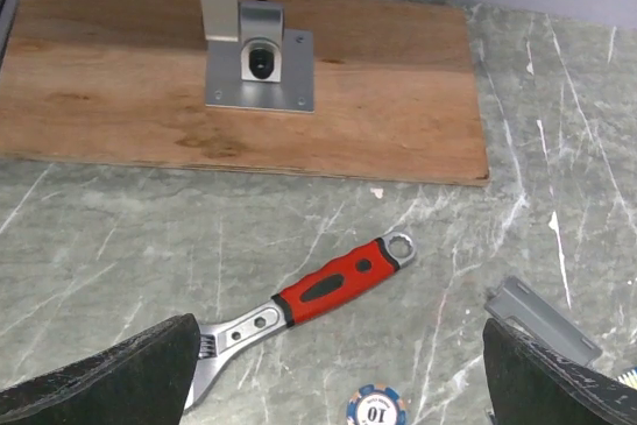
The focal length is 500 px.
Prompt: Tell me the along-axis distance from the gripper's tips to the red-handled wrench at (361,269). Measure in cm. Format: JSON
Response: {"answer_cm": 18.6}

